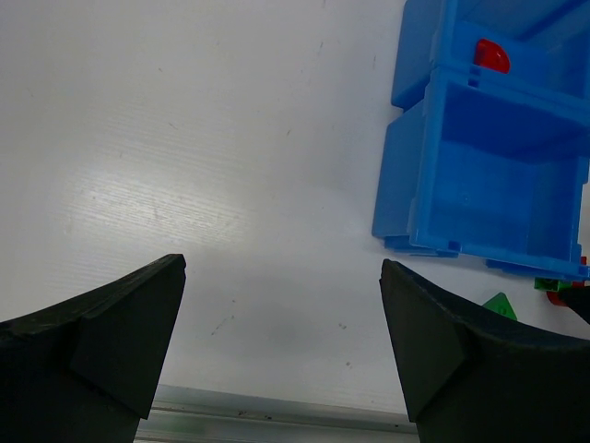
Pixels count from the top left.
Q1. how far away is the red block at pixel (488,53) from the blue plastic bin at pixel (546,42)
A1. 8.9 centimetres.

